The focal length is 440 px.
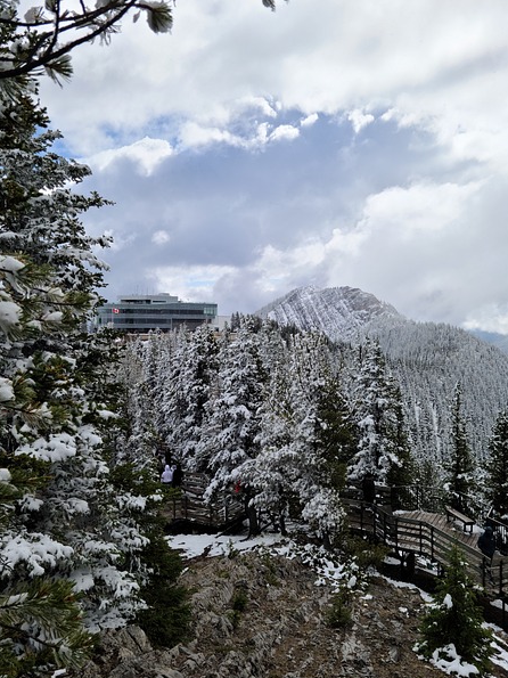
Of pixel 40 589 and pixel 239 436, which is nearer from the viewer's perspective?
pixel 40 589

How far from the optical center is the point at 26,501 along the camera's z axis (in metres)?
6.63

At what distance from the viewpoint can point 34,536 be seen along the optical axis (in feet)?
21.1

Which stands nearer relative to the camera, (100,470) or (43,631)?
(43,631)

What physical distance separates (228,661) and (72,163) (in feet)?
34.9

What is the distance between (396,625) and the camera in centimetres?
1140

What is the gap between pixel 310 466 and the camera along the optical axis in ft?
54.2

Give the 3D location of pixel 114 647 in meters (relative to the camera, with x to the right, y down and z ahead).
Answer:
(-2.47, 5.46, 7.59)

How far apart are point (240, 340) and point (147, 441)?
982 centimetres

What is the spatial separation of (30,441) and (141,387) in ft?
85.7

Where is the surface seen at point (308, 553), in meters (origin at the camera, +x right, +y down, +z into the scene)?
(1.99, 7.89, 15.90)

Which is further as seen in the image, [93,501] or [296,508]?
[296,508]

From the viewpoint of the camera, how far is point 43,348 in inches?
340

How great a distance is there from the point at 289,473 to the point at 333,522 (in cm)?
309

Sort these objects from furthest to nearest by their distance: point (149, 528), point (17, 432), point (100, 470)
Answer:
point (149, 528) → point (100, 470) → point (17, 432)

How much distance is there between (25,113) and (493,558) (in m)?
15.5

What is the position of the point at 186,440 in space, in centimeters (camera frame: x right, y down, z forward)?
(-497, 746, 3178)

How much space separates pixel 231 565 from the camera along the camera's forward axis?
44.9 feet

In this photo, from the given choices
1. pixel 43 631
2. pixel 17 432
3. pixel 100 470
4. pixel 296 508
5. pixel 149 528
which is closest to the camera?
pixel 43 631

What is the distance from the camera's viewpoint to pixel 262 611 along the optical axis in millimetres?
11421

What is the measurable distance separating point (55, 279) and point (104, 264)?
709cm

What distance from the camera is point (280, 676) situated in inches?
339

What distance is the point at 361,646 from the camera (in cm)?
1007
